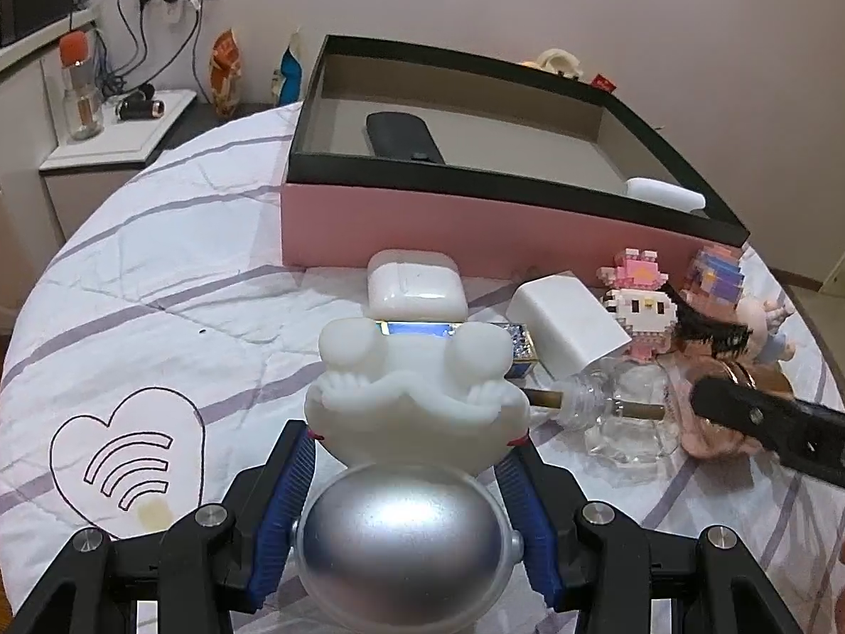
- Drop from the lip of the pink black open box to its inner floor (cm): 5.2 centimetres
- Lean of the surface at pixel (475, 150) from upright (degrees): 90 degrees
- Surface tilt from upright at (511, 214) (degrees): 7 degrees
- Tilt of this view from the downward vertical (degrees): 44 degrees
